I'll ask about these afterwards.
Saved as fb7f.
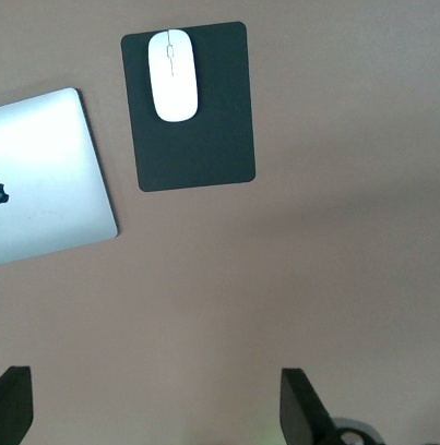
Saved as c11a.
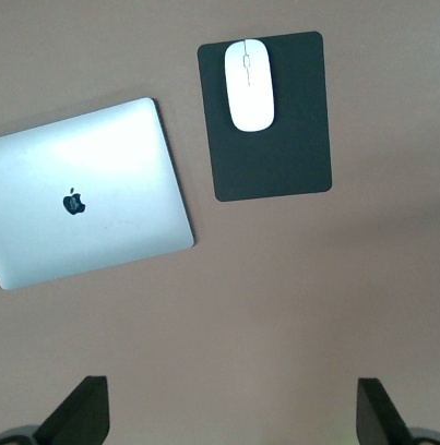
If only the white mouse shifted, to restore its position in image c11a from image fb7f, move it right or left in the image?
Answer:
right
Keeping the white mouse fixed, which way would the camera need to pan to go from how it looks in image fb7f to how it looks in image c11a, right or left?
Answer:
left
